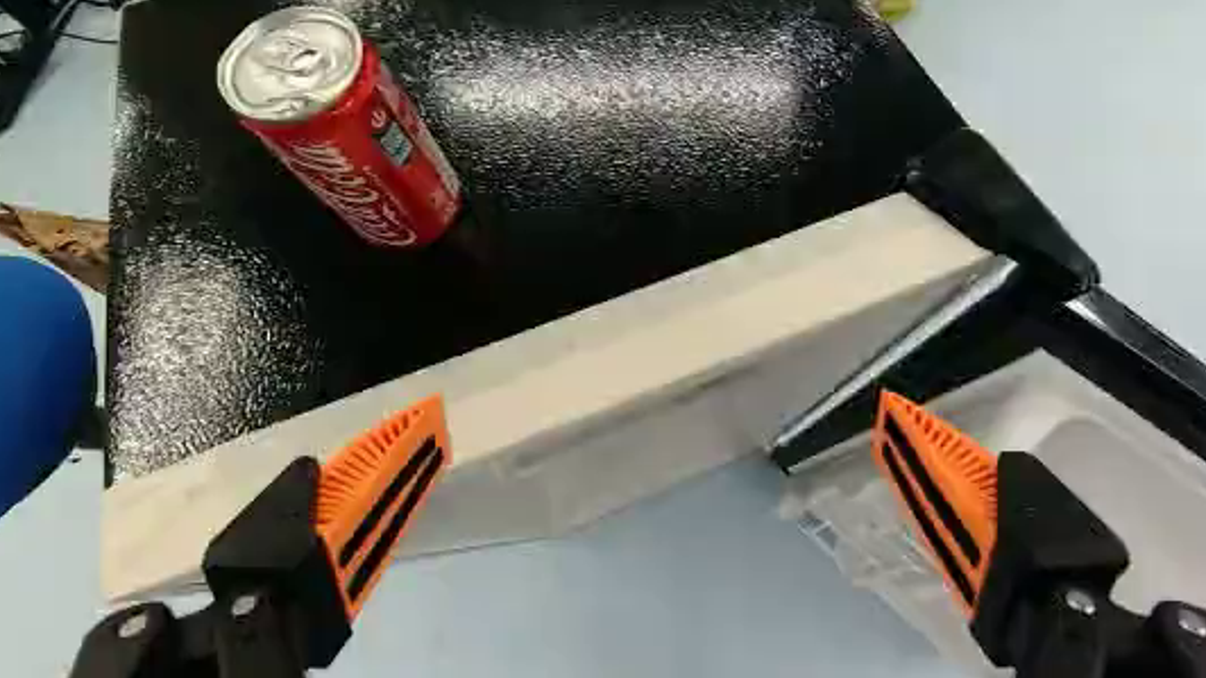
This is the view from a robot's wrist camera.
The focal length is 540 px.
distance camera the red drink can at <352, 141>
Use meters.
0.216
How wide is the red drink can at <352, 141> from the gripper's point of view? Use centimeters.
5.8
